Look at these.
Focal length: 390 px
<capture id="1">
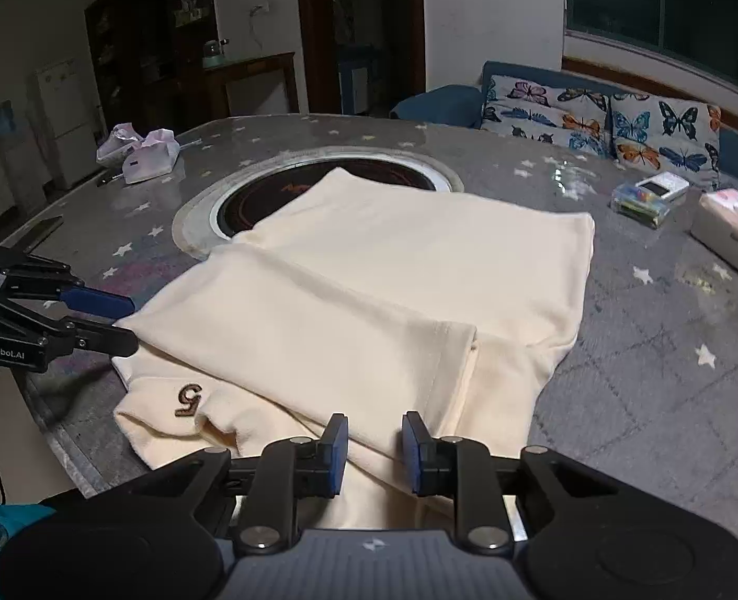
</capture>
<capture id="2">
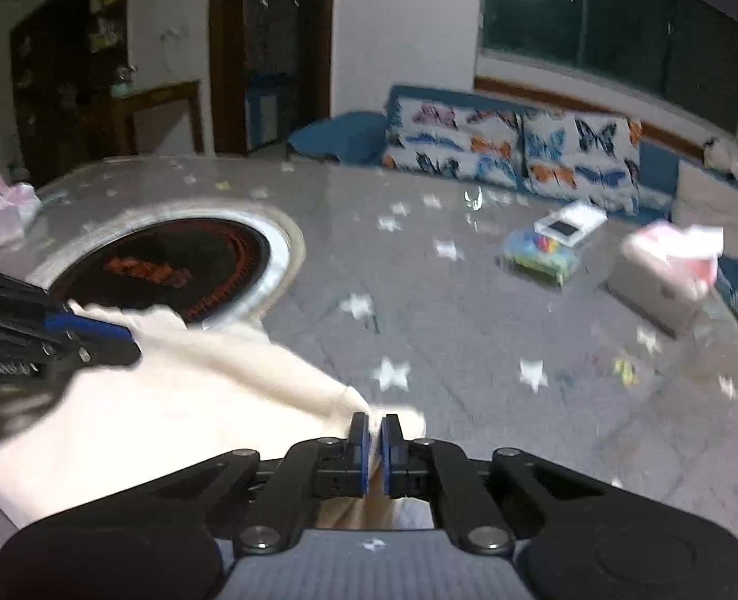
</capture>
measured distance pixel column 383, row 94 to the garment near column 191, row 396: 2120 mm
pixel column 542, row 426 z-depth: 190 mm
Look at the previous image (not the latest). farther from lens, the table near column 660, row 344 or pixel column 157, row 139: Pixel column 157, row 139
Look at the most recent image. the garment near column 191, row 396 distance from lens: 184 mm
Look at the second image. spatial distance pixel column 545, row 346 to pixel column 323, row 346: 149 mm
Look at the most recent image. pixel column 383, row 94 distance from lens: 1933 mm
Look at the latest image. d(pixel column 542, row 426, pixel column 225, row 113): 2748 mm
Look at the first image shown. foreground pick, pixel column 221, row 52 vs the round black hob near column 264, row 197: The round black hob near column 264, row 197
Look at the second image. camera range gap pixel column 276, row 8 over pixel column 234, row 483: 3124 mm
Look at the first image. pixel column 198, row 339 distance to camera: 214 mm
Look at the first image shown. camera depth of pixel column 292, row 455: 87 mm
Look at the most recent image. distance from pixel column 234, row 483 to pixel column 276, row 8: 4550 mm
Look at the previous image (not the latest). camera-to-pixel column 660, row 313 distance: 232 mm
